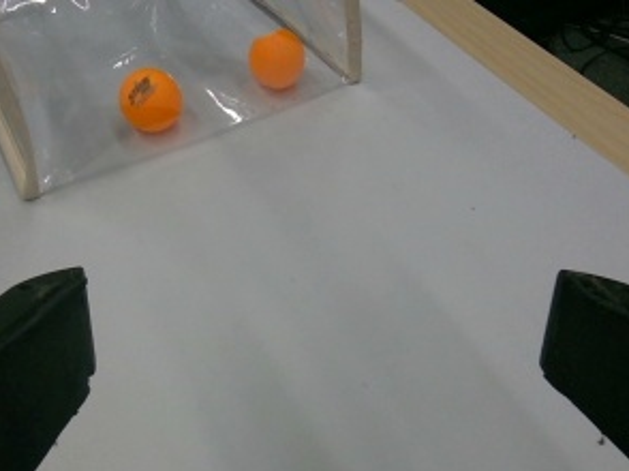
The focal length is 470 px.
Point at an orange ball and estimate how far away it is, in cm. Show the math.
Position in the image: (150, 90)
Edge pixels: (150, 67), (150, 131)
Apparent size = 131 − 67 = 64 px
Physical size ≈ 3.9 cm
Distance from the camera = focal length × physical size ÷ apparent size = 470 × 3.9 ÷ 64 = 28.6 cm
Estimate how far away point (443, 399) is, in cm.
22.1
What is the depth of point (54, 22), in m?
0.37
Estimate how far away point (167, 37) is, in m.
0.37
